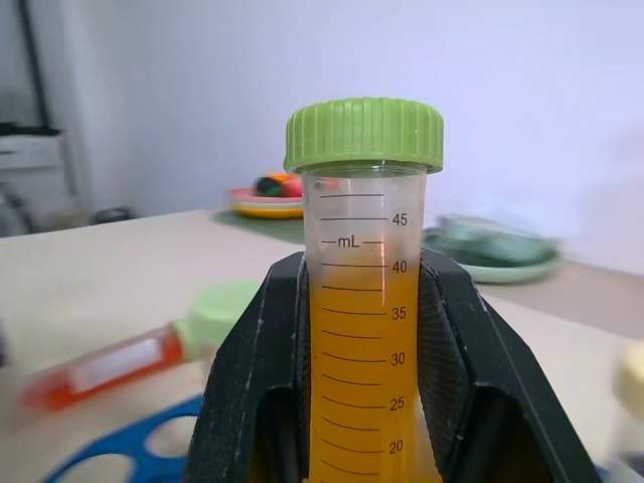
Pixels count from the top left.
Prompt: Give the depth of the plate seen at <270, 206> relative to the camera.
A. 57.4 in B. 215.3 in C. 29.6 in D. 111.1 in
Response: C. 29.6 in

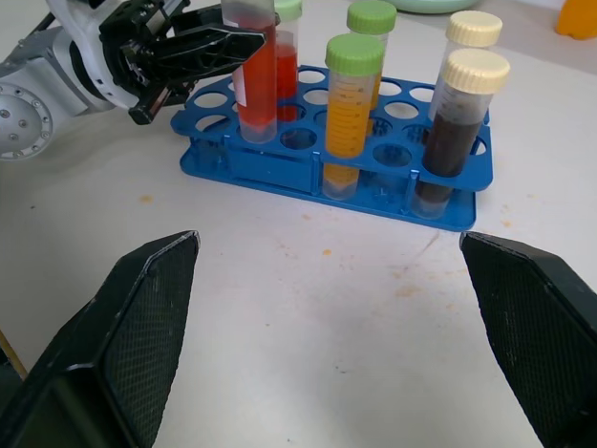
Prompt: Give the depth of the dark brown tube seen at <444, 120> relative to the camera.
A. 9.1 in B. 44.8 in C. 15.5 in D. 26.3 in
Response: A. 9.1 in

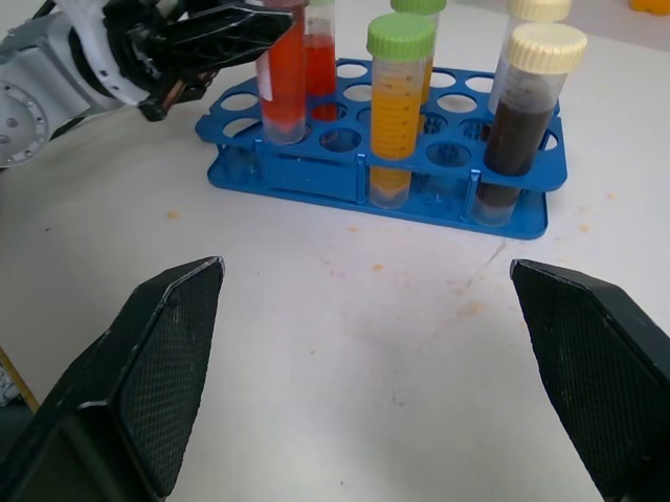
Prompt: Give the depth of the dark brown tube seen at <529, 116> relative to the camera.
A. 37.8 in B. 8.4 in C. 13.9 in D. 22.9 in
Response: B. 8.4 in

